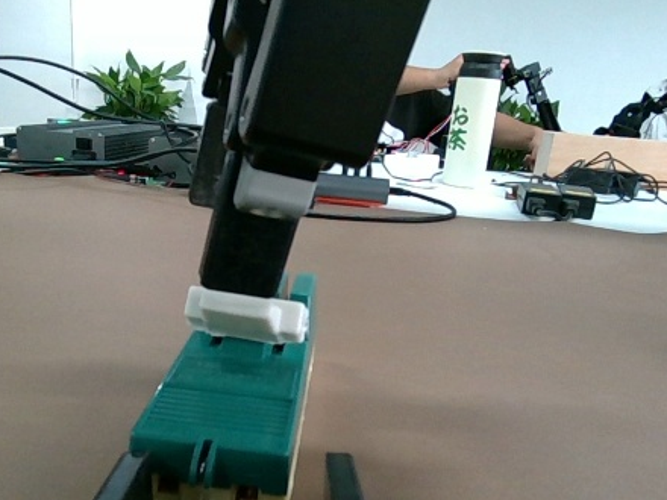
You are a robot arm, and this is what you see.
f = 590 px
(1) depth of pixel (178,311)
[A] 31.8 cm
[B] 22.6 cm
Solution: [A] 31.8 cm
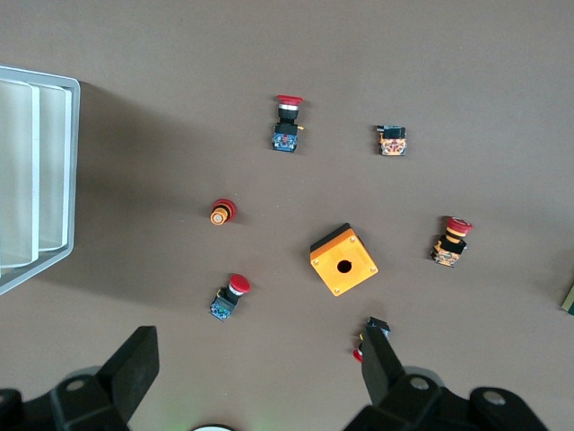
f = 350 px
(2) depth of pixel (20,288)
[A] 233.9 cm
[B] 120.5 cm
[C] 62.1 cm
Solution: [C] 62.1 cm
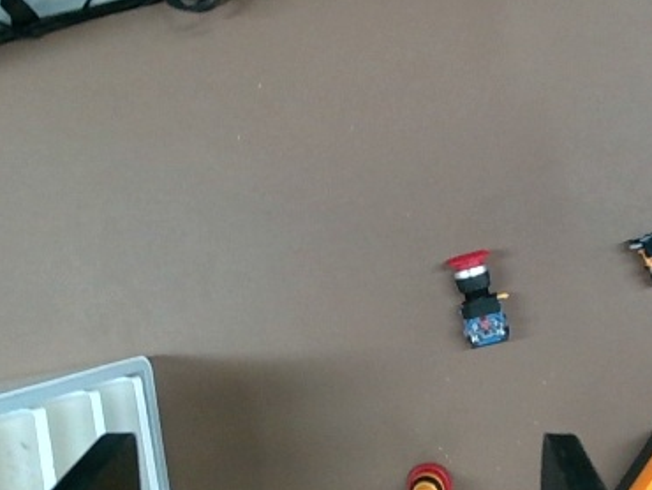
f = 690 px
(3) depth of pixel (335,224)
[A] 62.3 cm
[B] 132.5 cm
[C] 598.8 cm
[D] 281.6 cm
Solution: [A] 62.3 cm
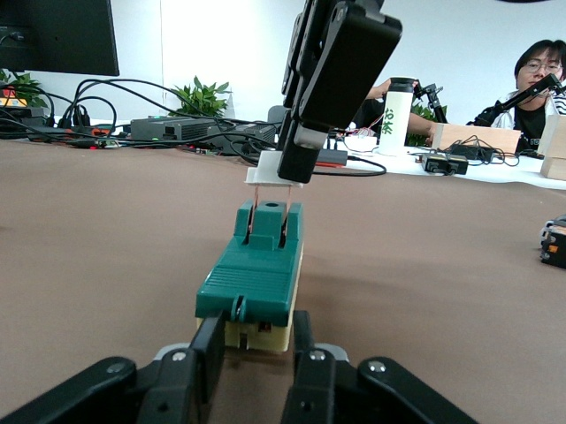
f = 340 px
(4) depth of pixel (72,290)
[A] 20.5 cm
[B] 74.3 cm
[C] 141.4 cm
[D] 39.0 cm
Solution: [A] 20.5 cm
